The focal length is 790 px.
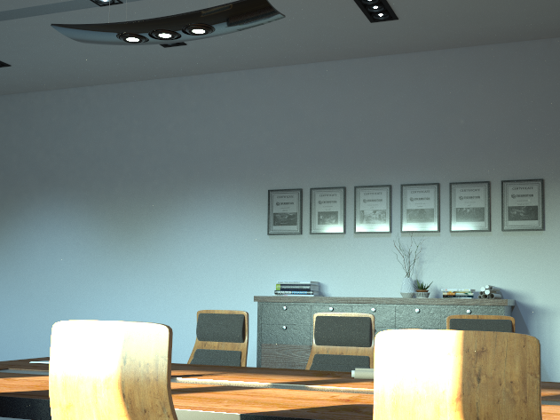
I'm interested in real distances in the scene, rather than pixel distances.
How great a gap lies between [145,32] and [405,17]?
364cm

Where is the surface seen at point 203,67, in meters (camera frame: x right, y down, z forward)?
(-0.83, -1.55, 8.61)

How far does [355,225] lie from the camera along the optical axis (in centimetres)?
802

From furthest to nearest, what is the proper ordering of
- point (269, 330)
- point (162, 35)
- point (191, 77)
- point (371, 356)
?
point (191, 77) > point (269, 330) > point (371, 356) > point (162, 35)

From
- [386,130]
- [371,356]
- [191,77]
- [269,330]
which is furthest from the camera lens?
[191,77]

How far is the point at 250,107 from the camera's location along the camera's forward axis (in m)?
8.63

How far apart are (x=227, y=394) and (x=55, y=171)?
269 inches

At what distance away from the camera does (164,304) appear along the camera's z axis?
874 centimetres

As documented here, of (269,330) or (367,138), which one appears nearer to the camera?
(269,330)

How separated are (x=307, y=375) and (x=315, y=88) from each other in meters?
4.76

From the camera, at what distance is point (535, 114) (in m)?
7.53

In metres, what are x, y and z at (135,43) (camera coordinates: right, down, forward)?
(-0.76, -0.87, 4.14)

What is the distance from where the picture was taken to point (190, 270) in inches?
341

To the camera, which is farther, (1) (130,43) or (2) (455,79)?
(2) (455,79)

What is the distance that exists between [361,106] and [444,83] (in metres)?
0.86

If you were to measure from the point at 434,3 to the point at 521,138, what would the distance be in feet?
5.52

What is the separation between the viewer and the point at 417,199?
783 cm

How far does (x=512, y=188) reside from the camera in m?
7.51

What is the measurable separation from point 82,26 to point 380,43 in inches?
170

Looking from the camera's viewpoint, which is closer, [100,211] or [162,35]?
[162,35]

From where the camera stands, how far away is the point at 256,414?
2.68 m

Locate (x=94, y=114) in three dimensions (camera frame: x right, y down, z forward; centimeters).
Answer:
(-221, -114, 936)

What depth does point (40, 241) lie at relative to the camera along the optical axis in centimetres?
944
